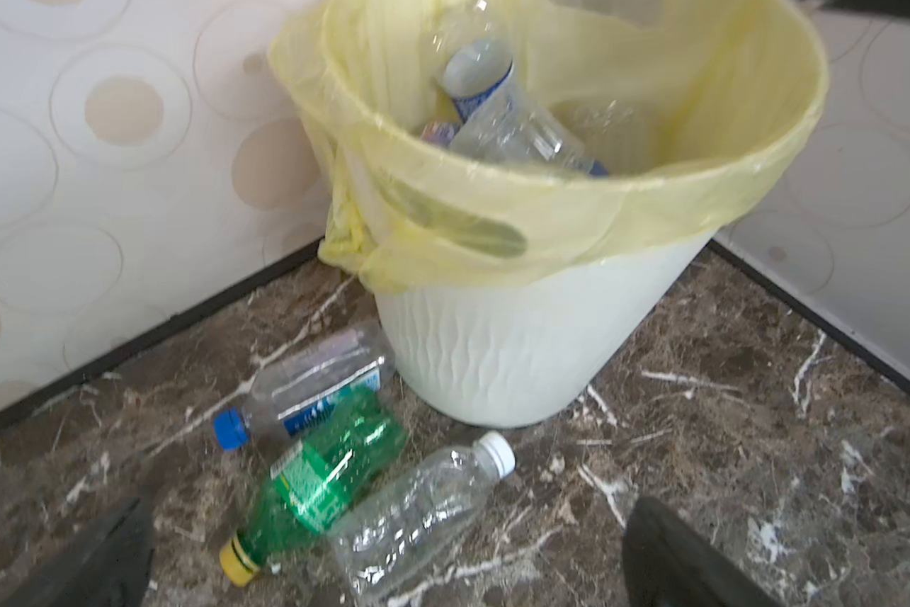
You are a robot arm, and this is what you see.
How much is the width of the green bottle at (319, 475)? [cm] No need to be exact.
6 centimetres
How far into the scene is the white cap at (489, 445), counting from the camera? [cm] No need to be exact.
39 centimetres
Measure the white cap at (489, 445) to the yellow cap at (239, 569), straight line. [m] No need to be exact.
0.21 metres
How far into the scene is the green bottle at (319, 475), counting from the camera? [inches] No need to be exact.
14 inches
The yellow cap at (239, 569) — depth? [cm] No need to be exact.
35 centimetres
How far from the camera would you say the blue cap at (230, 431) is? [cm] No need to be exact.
40 centimetres
